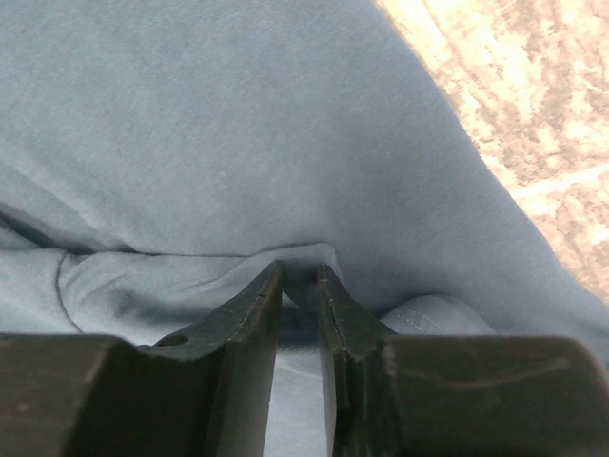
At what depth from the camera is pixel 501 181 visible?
0.511 ft

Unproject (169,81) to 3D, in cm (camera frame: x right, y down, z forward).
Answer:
(-4.9, -5.0, 12.7)

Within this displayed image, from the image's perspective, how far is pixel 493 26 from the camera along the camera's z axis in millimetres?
128

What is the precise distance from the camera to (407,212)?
147 mm

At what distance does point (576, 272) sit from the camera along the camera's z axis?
18.3 centimetres

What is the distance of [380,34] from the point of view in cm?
12.5

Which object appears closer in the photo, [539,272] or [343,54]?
[343,54]

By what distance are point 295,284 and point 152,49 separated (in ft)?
0.326

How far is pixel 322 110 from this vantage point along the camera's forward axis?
0.437 feet

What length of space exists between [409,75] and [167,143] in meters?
0.089

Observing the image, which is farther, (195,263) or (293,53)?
(195,263)

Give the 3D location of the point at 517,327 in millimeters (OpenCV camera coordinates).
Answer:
(101, 50, 182)

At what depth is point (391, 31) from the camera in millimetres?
124

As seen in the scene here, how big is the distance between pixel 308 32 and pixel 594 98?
0.368 feet

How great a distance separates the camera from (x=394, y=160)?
13.9cm

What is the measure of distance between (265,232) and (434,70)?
0.283 ft

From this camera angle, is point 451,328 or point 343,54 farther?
point 451,328

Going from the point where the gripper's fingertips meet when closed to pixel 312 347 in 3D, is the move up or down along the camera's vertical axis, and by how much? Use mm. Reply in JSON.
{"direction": "down", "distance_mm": 31}

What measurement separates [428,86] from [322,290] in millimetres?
79

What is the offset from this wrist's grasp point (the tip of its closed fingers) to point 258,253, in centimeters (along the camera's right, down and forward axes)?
(-1.6, -0.8, 0.1)

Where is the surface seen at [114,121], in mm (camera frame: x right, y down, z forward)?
(-70, -37, 131)

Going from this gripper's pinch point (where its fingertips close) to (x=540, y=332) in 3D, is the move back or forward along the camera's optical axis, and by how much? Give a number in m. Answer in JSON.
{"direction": "forward", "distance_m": 0.036}

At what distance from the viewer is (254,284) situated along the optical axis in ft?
0.395

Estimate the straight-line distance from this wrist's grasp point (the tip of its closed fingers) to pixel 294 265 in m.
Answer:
0.004

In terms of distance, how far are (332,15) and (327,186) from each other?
5.8cm
